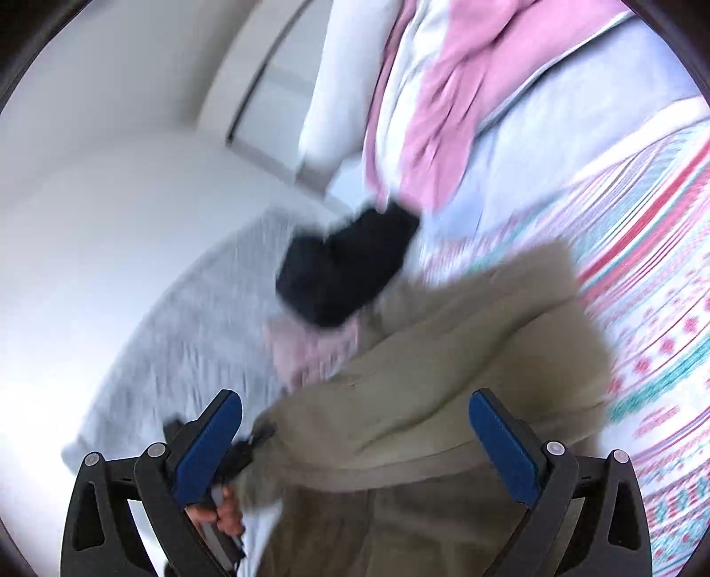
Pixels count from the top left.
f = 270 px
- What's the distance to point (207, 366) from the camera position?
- Close to 82.0 cm.
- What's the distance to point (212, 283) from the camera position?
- Close to 104.6 cm.
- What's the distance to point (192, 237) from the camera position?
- Close to 113.8 cm.
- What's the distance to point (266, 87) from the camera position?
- Close to 145.3 cm.
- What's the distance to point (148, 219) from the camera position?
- Close to 103.0 cm.
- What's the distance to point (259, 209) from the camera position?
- Close to 155.4 cm.
